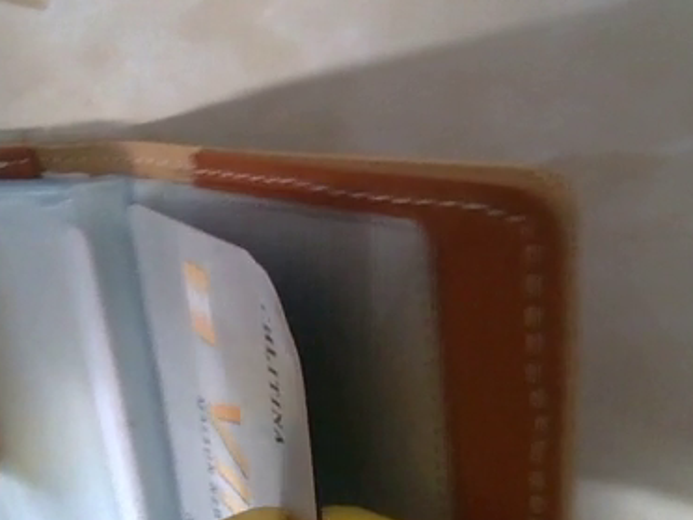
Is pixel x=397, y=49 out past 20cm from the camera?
no
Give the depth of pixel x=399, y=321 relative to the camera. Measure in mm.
97mm
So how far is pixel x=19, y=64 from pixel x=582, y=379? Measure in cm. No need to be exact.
11cm
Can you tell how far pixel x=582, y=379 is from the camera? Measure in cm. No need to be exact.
10cm
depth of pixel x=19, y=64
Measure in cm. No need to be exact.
13cm
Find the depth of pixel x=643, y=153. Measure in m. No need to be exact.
0.09m
